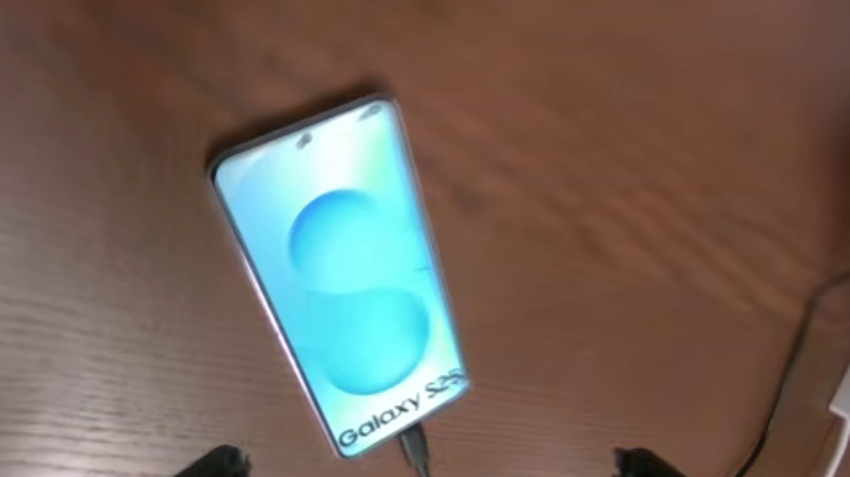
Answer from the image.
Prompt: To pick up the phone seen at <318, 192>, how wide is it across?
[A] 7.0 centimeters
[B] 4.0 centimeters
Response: [A] 7.0 centimeters

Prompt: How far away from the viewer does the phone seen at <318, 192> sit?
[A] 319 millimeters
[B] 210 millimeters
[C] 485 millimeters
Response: [B] 210 millimeters

